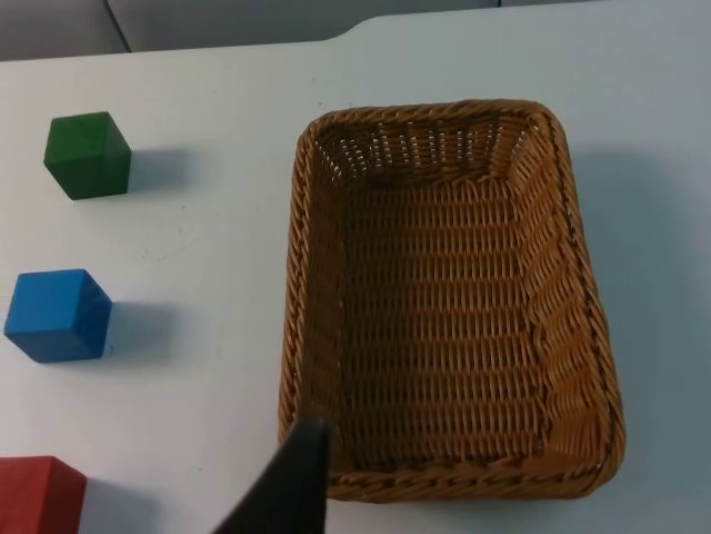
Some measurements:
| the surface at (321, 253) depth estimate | 0.491 m |
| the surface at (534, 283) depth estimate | 0.491 m |
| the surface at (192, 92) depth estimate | 0.650 m |
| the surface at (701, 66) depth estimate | 0.606 m |
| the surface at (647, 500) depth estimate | 0.425 m |
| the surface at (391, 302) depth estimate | 0.508 m |
